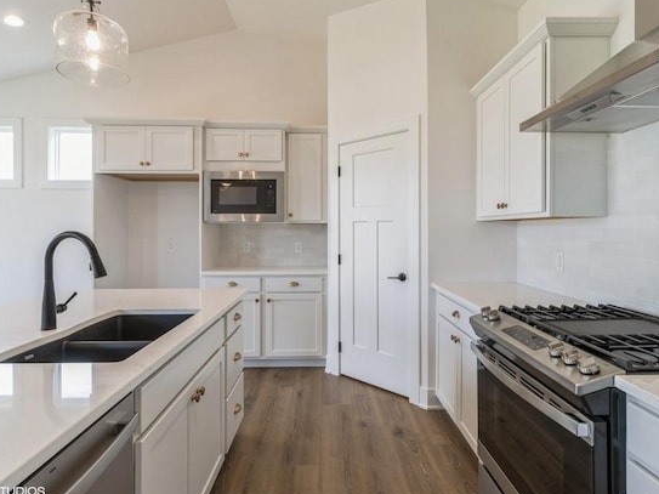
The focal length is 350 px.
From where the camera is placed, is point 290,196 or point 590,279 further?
point 290,196

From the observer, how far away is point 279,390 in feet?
9.87

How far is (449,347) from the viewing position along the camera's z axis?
2327 millimetres

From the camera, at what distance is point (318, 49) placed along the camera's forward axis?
392cm

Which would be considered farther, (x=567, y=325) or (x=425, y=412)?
(x=425, y=412)

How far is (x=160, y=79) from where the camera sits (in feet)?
13.0

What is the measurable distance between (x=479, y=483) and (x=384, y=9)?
332 cm

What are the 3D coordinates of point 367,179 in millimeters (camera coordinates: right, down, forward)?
(322, -583, 3020)

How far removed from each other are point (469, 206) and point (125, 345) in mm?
2371

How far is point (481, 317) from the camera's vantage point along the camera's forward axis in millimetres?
1634

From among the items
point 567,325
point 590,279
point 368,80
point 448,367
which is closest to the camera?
point 567,325

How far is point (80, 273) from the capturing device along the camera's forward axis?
12.3 ft

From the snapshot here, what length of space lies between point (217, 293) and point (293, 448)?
106cm

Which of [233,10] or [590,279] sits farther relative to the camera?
[233,10]

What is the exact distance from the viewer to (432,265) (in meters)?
2.67

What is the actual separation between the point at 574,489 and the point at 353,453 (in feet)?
4.54

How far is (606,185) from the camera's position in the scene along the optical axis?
70.5 inches

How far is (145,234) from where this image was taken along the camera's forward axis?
3999 mm

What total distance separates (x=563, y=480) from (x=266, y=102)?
3985 mm

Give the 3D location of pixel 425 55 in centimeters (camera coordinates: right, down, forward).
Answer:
(73, -147, 268)

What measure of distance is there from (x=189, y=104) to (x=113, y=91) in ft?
2.72

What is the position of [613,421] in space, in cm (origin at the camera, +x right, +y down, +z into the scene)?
(75, 46, 93)

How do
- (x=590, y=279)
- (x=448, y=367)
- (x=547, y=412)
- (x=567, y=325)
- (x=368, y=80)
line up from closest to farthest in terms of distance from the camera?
1. (x=547, y=412)
2. (x=567, y=325)
3. (x=590, y=279)
4. (x=448, y=367)
5. (x=368, y=80)
